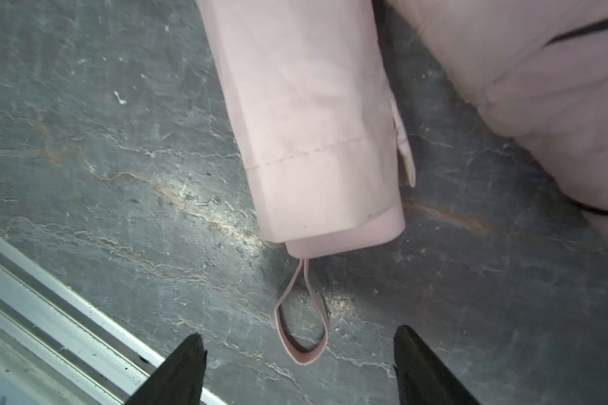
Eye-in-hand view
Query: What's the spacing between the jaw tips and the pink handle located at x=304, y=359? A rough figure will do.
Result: 2 in
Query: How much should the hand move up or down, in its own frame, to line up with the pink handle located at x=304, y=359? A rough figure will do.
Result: down: 2 in
